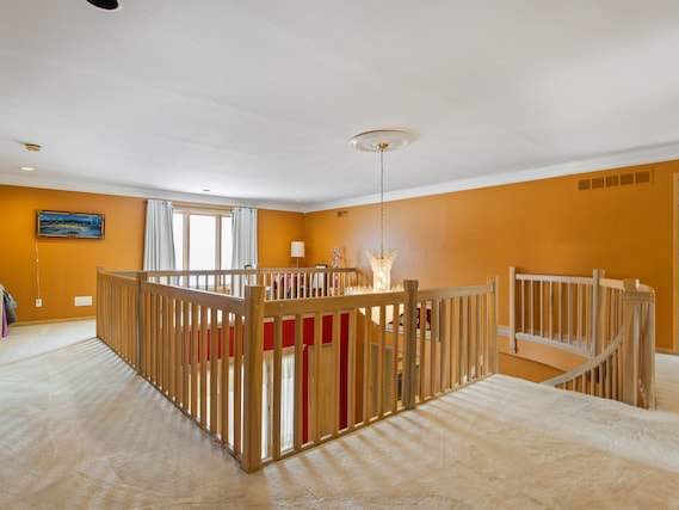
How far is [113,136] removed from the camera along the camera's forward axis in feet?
11.8

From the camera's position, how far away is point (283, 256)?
855 centimetres

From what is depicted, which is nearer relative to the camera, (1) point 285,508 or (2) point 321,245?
(1) point 285,508

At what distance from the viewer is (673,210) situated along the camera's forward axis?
4042mm

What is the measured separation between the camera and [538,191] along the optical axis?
5066mm

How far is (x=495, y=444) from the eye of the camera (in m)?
2.06

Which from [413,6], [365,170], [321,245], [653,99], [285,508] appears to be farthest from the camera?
[321,245]

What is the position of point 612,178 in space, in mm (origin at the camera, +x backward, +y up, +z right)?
(-4446, 884, 3146)

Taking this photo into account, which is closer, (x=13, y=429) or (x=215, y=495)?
(x=215, y=495)

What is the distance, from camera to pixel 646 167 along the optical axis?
13.8 feet

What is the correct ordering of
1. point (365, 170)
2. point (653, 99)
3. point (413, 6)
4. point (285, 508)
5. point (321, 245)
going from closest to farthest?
point (285, 508) < point (413, 6) < point (653, 99) < point (365, 170) < point (321, 245)

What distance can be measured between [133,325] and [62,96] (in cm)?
192

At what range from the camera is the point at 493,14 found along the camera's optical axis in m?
1.82

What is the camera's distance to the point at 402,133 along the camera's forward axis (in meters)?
3.50

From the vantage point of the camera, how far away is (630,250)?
4.31 m

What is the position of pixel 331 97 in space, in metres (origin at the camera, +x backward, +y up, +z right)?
(-2.75, 1.16, -0.07)

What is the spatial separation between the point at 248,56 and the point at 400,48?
87cm

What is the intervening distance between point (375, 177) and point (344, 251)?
2.47 meters

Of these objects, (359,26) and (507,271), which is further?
(507,271)

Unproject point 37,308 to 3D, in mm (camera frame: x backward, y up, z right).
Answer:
(-5505, -816, -4607)

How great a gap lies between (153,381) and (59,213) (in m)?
4.38

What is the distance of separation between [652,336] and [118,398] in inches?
146

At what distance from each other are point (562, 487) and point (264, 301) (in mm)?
1570
